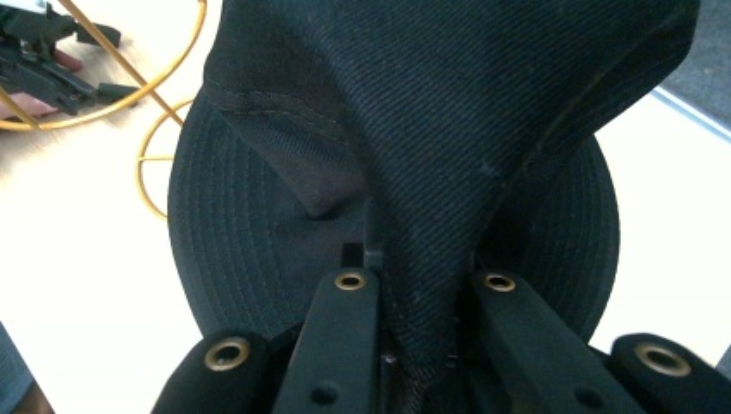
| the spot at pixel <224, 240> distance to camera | 14.8 centimetres |
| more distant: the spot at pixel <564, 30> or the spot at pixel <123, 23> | The spot at pixel <123, 23> |
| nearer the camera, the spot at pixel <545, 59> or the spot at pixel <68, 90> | The spot at pixel <545, 59> |
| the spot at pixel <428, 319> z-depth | 7.4 centimetres |
